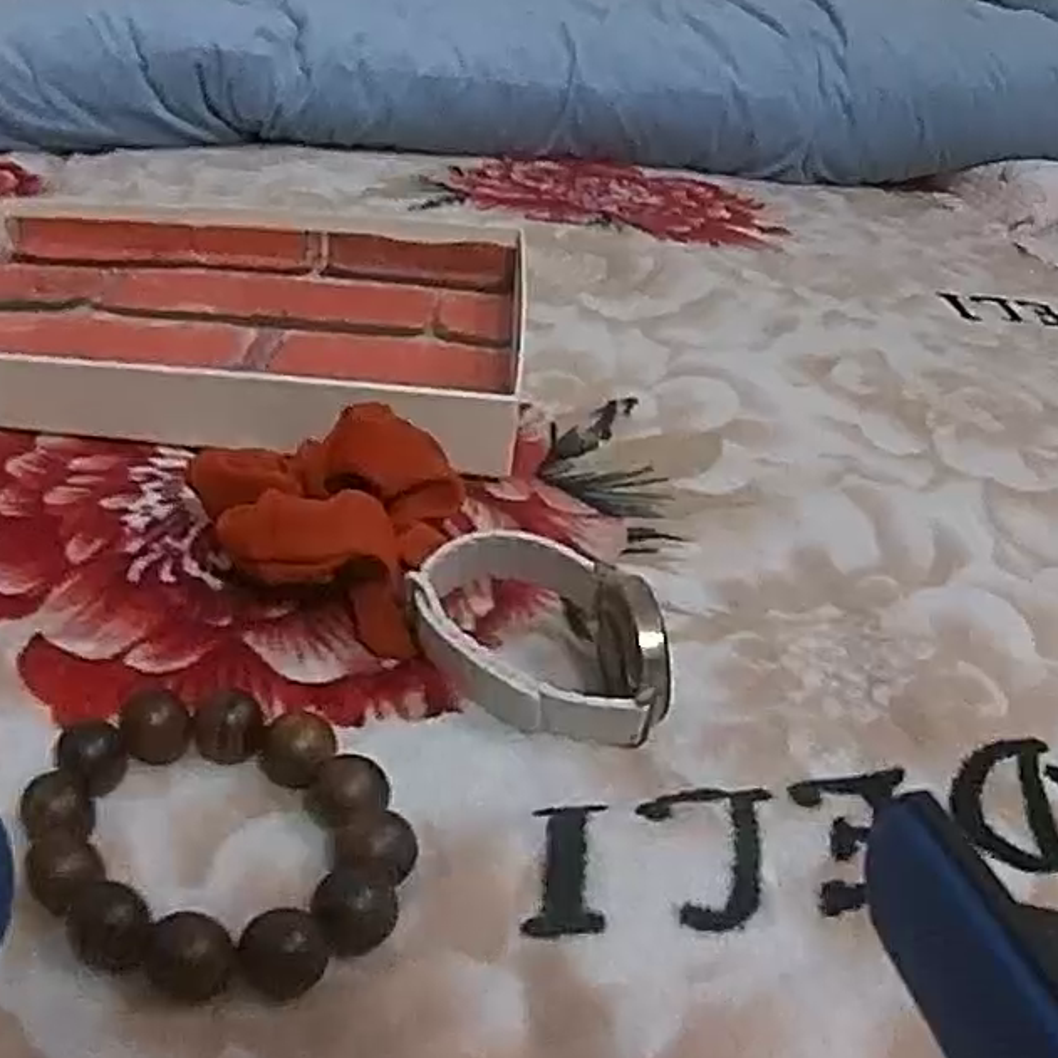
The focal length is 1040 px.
The estimated width of the white watch is 77 mm.
The white watch appears at a camera distance of 287 mm.
Of the two, the orange scrunchie and the brick-patterned tray, the farther is the brick-patterned tray.
